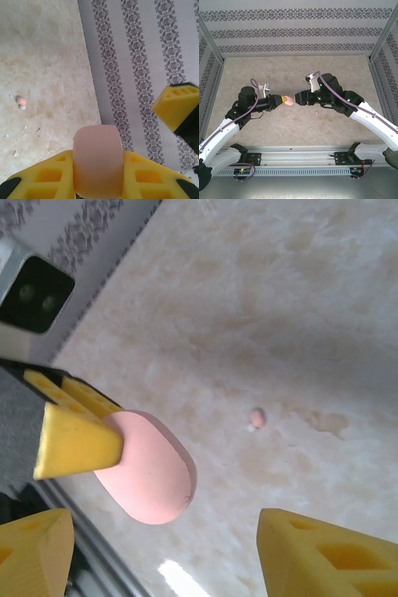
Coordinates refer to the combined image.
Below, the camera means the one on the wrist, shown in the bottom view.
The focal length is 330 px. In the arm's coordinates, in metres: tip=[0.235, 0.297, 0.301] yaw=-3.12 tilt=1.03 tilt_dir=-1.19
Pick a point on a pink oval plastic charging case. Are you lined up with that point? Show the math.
Pink oval plastic charging case: pixel (147, 469)
Spot straight below the gripper: (314, 556)
Error right in the picture ≈ -0.032 m
Error up in the picture ≈ 0.030 m
Picture right, in the arm's axes = (cos(yaw), sin(yaw)) = (cos(-3.12), sin(-3.12)) = (-1.000, -0.022)
Picture up, in the arm's axes = (-sin(yaw), cos(yaw)) = (0.022, -1.000)
Move = error right * picture right + error up * picture up = -0.032 * (-1.000, -0.022) + 0.030 * (0.022, -1.000) = (0.033, -0.029) m
New position = tip + move = (0.235, 0.297) + (0.033, -0.029) = (0.268, 0.268) m
Length of the move = sqrt(0.033^2 + (-0.029)^2) = 0.044 m
Lined up (within 0.02 m)? 0.044 >= 0.02, so no
